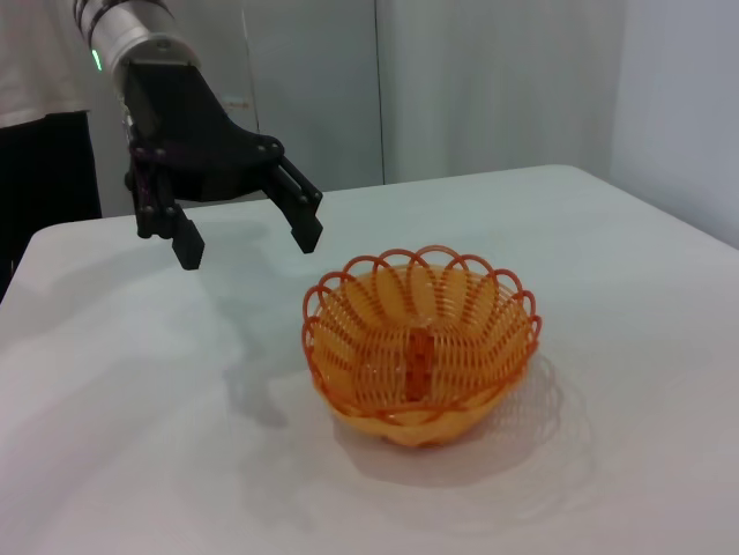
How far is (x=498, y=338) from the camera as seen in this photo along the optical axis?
0.464m

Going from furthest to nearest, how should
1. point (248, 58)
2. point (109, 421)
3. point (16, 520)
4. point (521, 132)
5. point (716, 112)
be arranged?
point (248, 58), point (521, 132), point (716, 112), point (109, 421), point (16, 520)

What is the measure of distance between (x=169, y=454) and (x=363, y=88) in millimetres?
1830

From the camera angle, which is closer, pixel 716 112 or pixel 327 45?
pixel 716 112

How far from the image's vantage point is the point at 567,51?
1009 mm

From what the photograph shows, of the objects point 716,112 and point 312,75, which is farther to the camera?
point 312,75

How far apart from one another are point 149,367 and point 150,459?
0.326 feet

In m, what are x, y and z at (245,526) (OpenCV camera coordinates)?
(-0.066, 0.123, 0.352)

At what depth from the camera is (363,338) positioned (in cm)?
47.2

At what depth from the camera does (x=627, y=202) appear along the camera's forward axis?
0.767m

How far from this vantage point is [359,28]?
2022 mm

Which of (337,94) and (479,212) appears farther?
(337,94)

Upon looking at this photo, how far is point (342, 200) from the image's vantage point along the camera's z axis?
0.783 meters

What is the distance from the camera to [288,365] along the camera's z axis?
19.03 inches

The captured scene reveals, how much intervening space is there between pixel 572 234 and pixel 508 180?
168mm

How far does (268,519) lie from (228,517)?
21mm

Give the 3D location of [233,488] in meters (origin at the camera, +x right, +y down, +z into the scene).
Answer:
(-0.077, 0.112, 0.377)

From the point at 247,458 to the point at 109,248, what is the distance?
35.2 centimetres

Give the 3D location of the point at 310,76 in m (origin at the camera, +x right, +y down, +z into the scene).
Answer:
(-0.197, -0.594, 2.055)

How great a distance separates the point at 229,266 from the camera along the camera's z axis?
0.629 m

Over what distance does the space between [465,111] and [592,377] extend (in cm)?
106.8

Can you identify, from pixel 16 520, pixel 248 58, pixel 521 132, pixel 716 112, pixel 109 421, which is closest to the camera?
pixel 16 520

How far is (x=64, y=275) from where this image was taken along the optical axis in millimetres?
615
